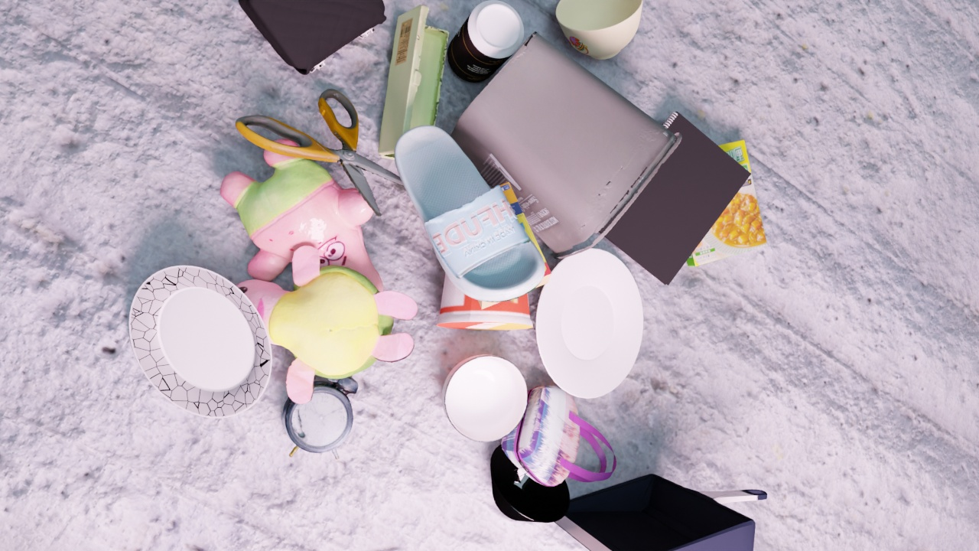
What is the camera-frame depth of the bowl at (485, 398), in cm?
93.7
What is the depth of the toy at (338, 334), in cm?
84.7
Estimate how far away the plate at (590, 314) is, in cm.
98.3
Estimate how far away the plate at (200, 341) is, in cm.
82.3
